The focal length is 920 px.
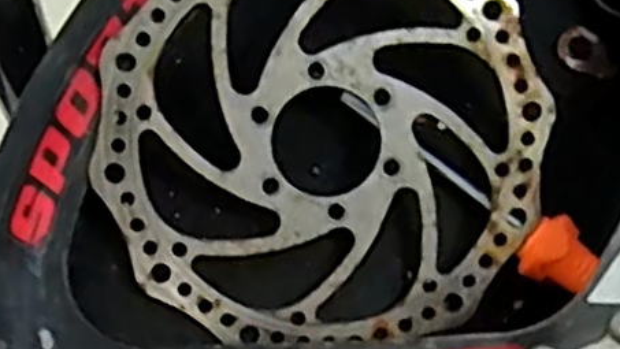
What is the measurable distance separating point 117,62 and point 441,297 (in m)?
0.14

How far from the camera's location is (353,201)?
0.32 meters

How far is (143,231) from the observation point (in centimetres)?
31.2

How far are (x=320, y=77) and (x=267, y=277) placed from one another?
0.232ft

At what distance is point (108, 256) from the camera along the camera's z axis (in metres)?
0.32

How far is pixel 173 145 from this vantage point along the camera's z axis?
1.020 ft

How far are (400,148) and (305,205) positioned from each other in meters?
0.04

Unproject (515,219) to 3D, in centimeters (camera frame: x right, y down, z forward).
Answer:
(7.2, 1.6, 32.2)

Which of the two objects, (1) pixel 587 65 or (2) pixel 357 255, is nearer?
(2) pixel 357 255

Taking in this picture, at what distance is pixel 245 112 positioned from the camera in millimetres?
311

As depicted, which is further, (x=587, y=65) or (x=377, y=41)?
(x=587, y=65)

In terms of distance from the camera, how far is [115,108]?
12.12 inches

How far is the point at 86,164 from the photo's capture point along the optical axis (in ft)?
1.03

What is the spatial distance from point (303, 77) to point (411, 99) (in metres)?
0.04

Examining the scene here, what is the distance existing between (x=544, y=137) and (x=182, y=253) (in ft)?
0.43

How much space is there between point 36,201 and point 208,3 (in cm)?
8.8

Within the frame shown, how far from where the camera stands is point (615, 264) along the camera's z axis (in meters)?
0.28

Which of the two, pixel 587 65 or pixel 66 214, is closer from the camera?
pixel 66 214

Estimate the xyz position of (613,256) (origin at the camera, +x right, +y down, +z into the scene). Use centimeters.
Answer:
(9.1, 2.5, 27.6)

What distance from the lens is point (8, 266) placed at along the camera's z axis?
309mm

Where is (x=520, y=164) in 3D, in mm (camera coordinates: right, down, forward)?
(73, -3, 319)
